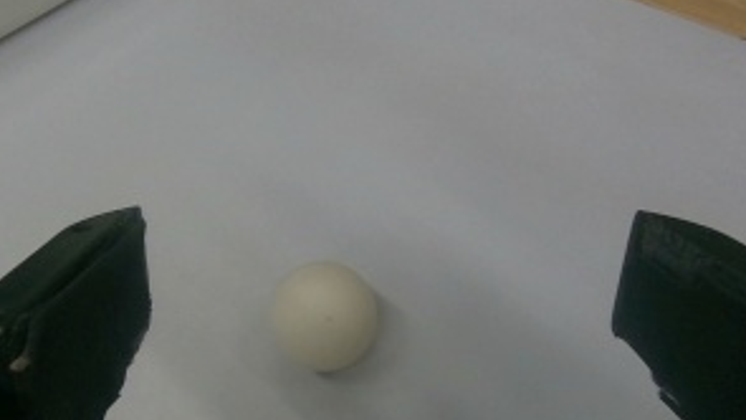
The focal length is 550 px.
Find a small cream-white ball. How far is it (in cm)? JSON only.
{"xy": [322, 317], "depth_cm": 18.7}
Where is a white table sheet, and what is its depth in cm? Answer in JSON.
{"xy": [499, 117], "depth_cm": 28.7}
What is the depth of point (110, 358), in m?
0.075
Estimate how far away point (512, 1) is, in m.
0.345
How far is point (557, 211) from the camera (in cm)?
25.1
